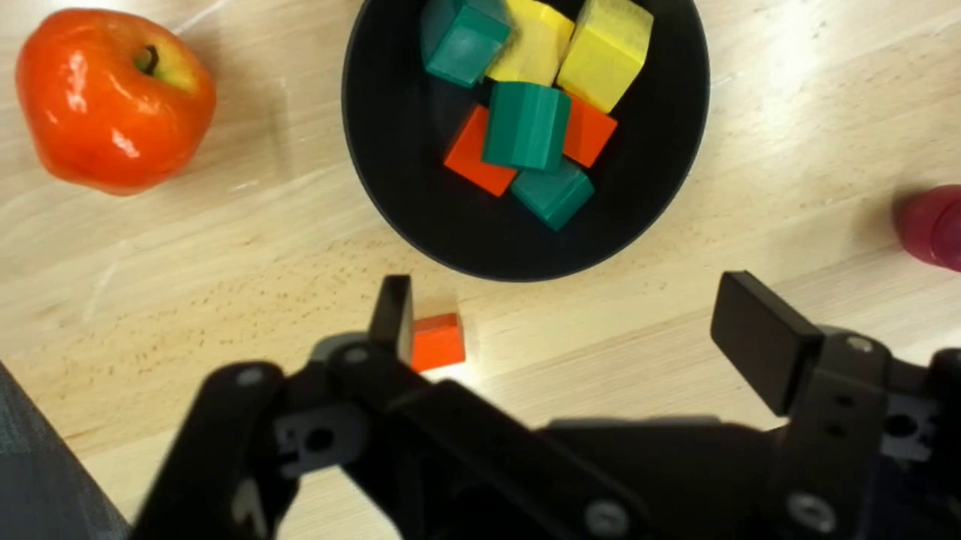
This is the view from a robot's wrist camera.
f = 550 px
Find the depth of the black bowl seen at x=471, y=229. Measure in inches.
Depth: 12.1 in.
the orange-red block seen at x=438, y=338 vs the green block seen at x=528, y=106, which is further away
I'd go with the orange-red block.
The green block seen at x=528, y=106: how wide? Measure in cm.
I'd say 3.7 cm.
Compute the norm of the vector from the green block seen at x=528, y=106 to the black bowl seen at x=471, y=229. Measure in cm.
Just about 8.0 cm.
